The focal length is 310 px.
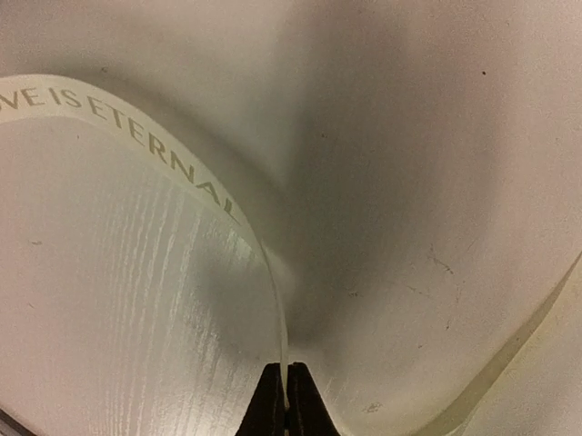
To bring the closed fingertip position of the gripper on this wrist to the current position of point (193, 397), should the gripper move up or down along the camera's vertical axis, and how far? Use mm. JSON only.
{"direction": "down", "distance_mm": 21}

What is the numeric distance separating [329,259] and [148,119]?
0.073 meters

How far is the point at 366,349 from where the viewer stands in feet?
0.333

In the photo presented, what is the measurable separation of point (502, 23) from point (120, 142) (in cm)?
14.2

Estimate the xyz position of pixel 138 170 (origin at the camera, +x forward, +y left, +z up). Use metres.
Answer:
(0.095, 0.048, 0.016)

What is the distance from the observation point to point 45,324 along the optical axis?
10.8 centimetres

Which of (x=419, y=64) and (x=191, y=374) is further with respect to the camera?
(x=191, y=374)

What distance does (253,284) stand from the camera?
0.099 metres

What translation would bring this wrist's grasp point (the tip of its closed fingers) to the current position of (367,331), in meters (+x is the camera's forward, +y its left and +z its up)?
(0.006, -0.026, 0.013)

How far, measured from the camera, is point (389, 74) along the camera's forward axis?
0.086 m

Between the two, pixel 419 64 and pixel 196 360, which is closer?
pixel 419 64

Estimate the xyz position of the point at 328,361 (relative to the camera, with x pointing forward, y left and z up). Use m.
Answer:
(0.103, -0.016, -0.051)

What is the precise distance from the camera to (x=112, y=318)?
0.344 ft

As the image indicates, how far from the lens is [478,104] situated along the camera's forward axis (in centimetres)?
8.6

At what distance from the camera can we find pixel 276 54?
0.284 ft

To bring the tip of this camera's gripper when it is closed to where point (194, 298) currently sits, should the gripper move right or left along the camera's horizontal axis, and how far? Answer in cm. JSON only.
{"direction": "left", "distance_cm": 3.3}

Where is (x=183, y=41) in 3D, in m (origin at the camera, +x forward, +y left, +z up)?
(0.087, 0.033, 0.057)

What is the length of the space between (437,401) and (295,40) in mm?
146

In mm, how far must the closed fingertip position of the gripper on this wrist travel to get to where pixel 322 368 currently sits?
15

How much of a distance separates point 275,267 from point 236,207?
0.88 inches

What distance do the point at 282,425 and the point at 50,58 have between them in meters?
0.148

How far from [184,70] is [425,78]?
0.250 ft

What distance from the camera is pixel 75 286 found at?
0.104 meters

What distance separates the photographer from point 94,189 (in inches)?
3.80
